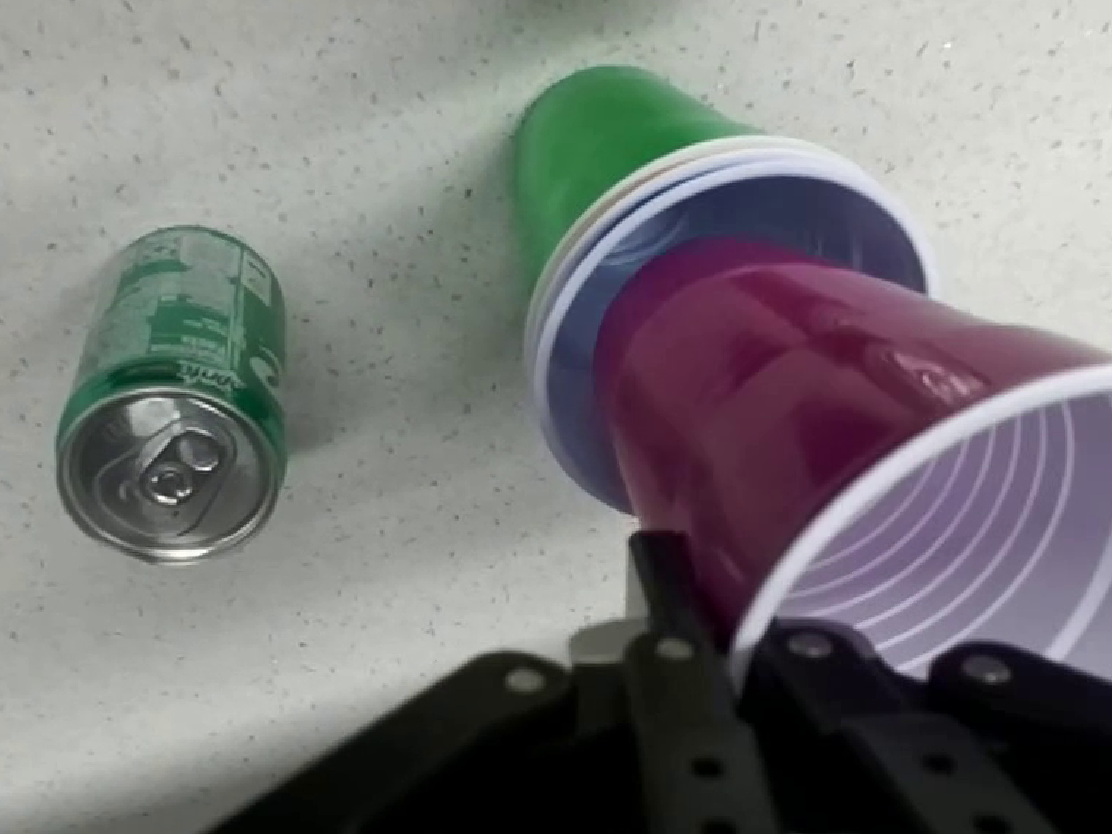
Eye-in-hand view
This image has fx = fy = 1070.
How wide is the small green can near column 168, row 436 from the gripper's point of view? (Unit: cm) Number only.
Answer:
5.1
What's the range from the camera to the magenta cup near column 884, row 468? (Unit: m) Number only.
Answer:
0.126
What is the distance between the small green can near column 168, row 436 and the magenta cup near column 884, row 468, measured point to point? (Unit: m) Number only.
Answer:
0.187
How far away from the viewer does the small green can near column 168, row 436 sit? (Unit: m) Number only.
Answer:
0.265
